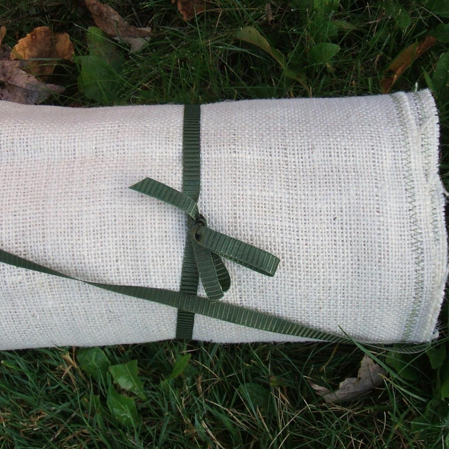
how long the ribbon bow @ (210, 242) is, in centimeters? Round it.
8 cm
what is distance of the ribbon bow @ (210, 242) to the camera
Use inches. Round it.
13 in
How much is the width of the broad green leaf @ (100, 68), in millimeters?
29 mm
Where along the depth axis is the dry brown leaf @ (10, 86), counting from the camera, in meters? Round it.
0.44 m
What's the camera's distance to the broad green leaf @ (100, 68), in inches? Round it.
17 in
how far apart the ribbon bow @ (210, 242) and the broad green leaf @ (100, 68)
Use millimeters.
178 mm
